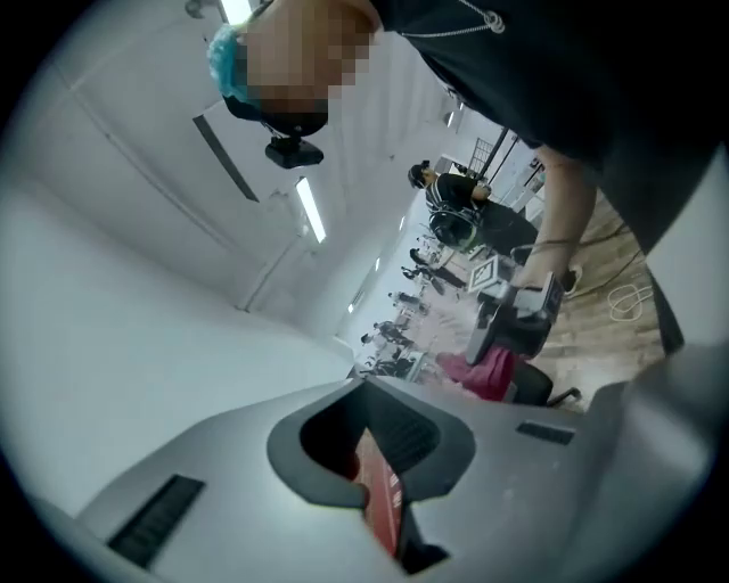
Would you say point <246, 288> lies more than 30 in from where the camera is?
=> yep
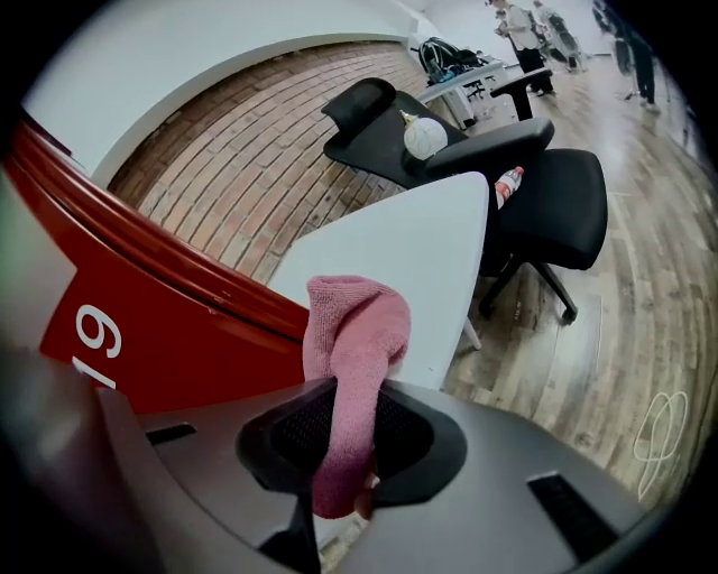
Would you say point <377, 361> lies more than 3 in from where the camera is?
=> yep
